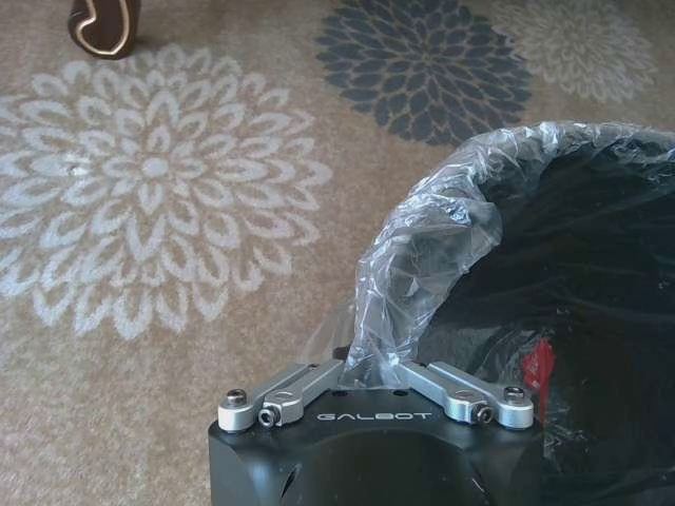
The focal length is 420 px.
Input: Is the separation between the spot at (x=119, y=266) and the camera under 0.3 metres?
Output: no
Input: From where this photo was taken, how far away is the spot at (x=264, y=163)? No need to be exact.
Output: about 0.56 metres
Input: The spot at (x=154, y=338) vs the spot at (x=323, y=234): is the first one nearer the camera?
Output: yes
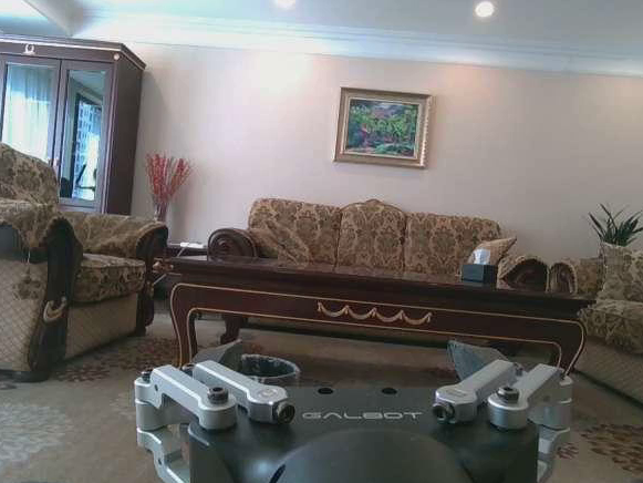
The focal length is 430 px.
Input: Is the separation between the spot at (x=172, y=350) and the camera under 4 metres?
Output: yes
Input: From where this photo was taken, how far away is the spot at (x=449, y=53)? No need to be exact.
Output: about 3.73 metres
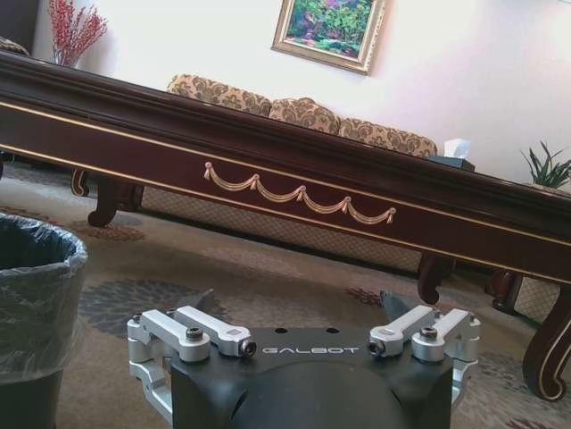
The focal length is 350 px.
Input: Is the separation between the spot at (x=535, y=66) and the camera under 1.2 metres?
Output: no
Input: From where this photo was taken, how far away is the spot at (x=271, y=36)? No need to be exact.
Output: about 2.71 metres
